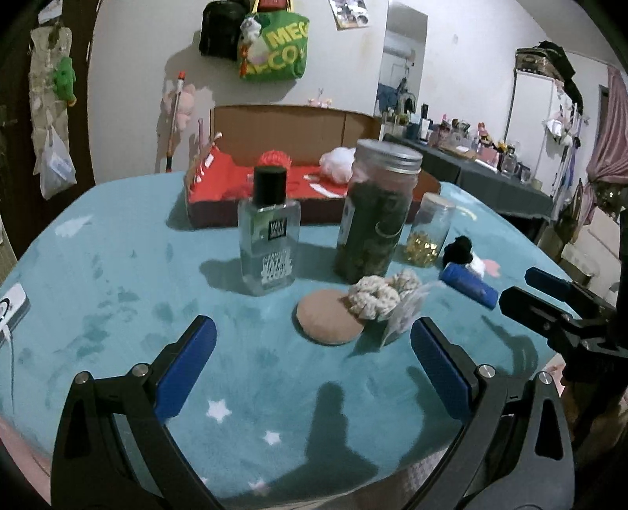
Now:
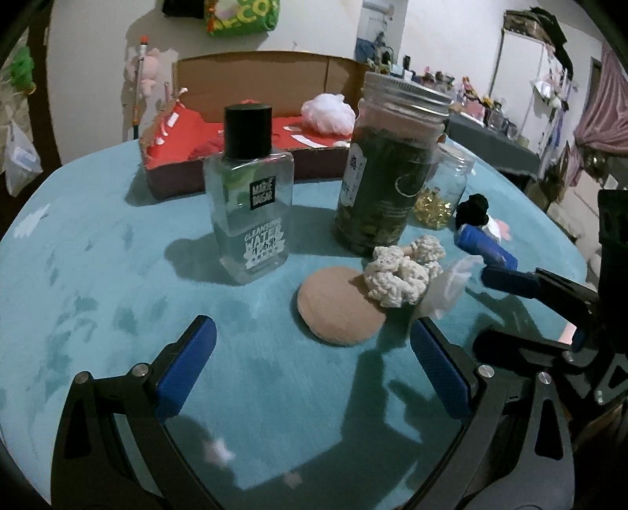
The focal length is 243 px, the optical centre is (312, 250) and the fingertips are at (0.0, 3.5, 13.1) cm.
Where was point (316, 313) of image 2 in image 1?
[310, 320]
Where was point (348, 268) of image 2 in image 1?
[340, 291]
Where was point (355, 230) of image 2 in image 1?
[348, 263]
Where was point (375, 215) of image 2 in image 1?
[363, 252]
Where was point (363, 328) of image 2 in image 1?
[344, 333]
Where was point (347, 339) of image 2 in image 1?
[331, 340]
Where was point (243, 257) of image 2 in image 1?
[260, 275]
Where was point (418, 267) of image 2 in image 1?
[392, 290]
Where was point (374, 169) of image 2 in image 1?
[361, 216]
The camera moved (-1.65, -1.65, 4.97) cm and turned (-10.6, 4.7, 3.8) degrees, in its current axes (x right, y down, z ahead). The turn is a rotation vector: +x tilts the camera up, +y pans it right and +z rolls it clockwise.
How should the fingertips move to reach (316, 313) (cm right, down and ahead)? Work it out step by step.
Match in image 1: (310, 320)
Lens distortion: small
Corrected for the turn = (310, 320) rotated by (10.6, -4.7, -3.8) degrees = (293, 274)
Disparity in y = 274 - 313 = -39 px
Pixels from centre = 274 - 250 = 24 px
Depth = (focal length * move down - pixels from centre * move ahead) / disparity = (243 * (-1.65) - 24 * 4.97) / (-39) = (-400.95 - 119.28) / (-39) = -520.23 / (-39) = 13.3 cm
Right of the camera = (x - centre x) * depth / focal length = (316 - 312) * 13.3 / 243 = 0.2 cm
Down from the camera = (y - centre y) * depth / focal length = (313 - 250) * 13.3 / 243 = 3.4 cm
From the fingertips = (right, down, depth) - fingertips = (0.2, 3.4, 13.3) - (0.0, 3.5, 13.1) = (0.2, -0.1, 0.2) cm
If I closed now, would that point be between the fingertips? yes
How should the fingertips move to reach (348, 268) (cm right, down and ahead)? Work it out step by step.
Match in image 1: (340, 291)
Lens distortion: small
Corrected for the turn = (340, 291) rotated by (10.6, -4.7, -3.8) degrees = (321, 244)
Disparity in x = 321 - 348 = -27 px
Pixels from centre = 321 - 312 = 9 px
Depth = (focal length * move right - pixels from centre * move ahead) / disparity = (243 * (-1.65) - 9 * 4.97) / (-27) = (-400.95 - 44.73) / (-27) = -445.68 / (-27) = 16.5 cm
Right of the camera = (x - centre x) * depth / focal length = (348 - 312) * 16.5 / 243 = 2.4 cm
Down from the camera = (y - centre y) * depth / focal length = (268 - 250) * 16.5 / 243 = 1.2 cm
From the fingertips = (right, down, depth) - fingertips = (2.4, 1.2, 16.5) - (0.0, 3.5, 13.1) = (2.4, -2.3, 3.4) cm
If I closed now, would that point be between the fingertips? no
